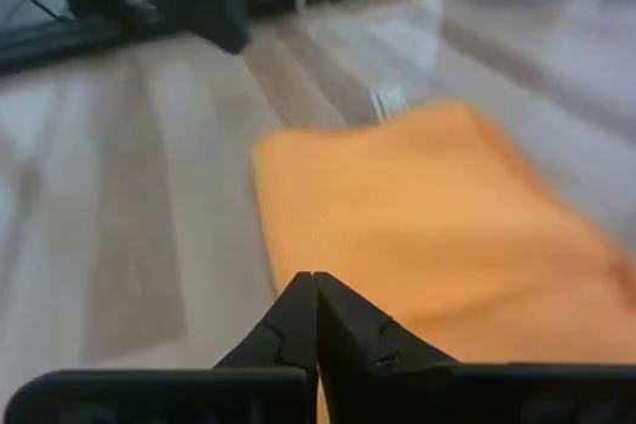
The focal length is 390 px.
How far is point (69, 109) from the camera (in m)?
0.358
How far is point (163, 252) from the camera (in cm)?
21.1
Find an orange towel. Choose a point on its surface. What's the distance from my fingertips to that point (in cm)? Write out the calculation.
Where the fingertips would meet: pixel (312, 285), depth ~ 10.9 cm
Orange towel: pixel (407, 205), depth ~ 21.1 cm
Forward = object depth - fingertip depth = 21.1 - 10.9 = 10.2 cm
Right of the fingertips ~ 6.2 cm
Down from the fingertips ~ -2.6 cm
Total distance = sqrt(forward**2 + right**2 + down**2) = sqrt(10.2**2 + 6.2**2 + (-2.6)**2) = 12.2 cm
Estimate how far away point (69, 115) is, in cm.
34.9
